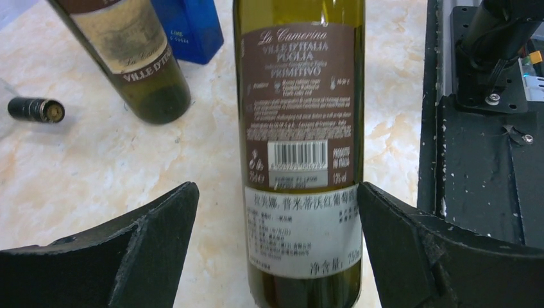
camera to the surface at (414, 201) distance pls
The depth is 0.262 metres.
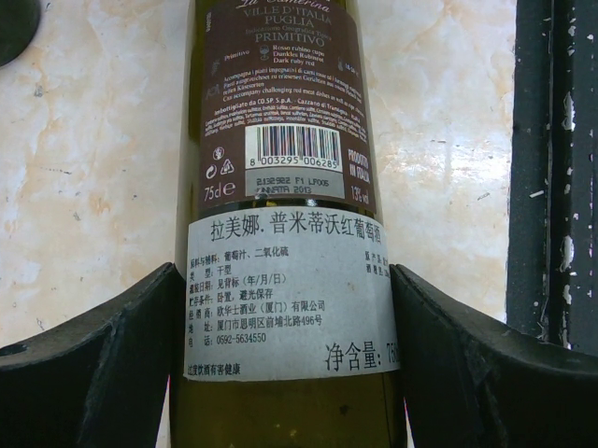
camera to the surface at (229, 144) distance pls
The depth is 0.120 metres.
